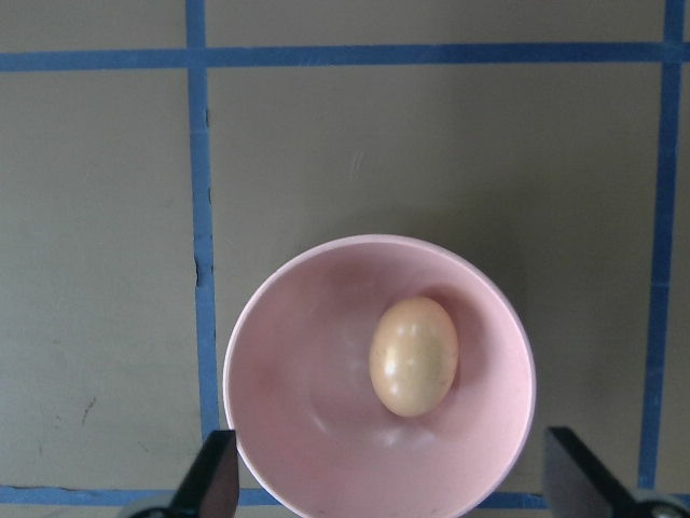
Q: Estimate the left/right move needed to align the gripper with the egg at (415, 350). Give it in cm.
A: 1.9 centimeters to the right
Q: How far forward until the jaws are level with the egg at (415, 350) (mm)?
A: about 70 millimeters
